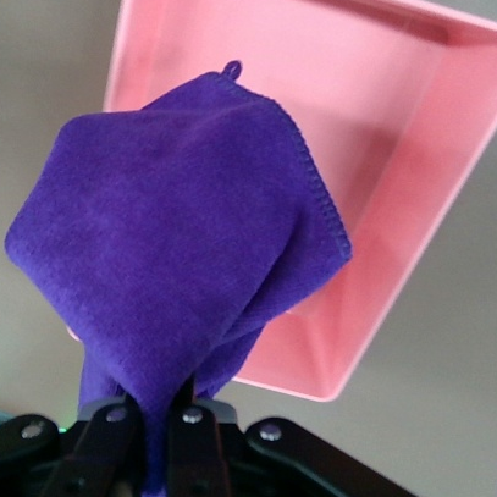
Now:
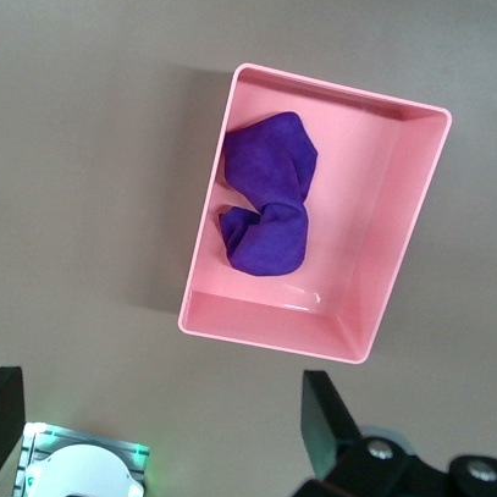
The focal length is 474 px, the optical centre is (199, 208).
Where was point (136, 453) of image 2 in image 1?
hidden
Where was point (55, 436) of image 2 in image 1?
out of view
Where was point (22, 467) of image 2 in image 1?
out of view
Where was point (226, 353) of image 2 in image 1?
hidden
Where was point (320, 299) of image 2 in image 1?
hidden
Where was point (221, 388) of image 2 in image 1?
hidden
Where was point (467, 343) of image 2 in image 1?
[489, 364]
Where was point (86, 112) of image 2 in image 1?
out of view
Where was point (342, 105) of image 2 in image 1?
[352, 11]
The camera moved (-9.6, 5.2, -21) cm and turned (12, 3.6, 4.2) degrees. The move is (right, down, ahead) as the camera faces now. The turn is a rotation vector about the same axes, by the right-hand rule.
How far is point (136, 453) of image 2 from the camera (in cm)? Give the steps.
Same point in image 1: hidden, so can't triangulate
Depth by eye ≈ 75.0 cm
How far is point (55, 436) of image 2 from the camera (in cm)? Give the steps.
Same point in image 1: out of view, so can't triangulate
Depth by eye ≈ 74.1 cm
